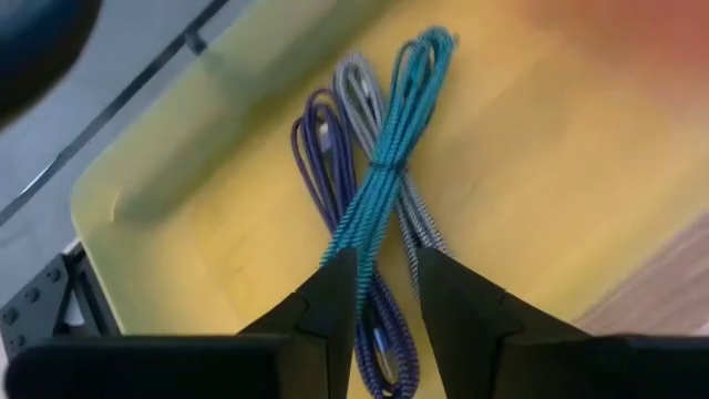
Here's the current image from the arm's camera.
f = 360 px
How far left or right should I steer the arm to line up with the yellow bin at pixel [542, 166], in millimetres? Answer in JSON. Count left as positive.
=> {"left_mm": -79}
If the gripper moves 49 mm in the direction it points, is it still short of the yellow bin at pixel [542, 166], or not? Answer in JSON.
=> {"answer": true}
